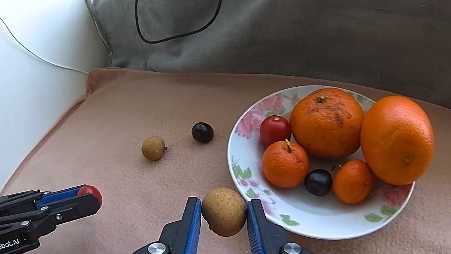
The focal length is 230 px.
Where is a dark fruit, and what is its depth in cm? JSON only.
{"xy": [317, 181], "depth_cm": 17.5}
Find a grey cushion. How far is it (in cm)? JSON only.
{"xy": [385, 22], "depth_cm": 17.3}
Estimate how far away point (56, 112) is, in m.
0.40
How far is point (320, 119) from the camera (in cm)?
17.3
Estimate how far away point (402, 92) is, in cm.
22.2
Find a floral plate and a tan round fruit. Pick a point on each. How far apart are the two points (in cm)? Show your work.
Floral plate: pixel (307, 215), depth ~ 15.9 cm
Tan round fruit: pixel (222, 205), depth ~ 11.8 cm
Offset across the image ~ 6.8 cm
Depth offset = 15.9 - 11.8 = 4.1 cm
Straight-line distance = sqrt(offset across the image**2 + depth offset**2) = sqrt(6.8**2 + 4.1**2) = 7.9 cm
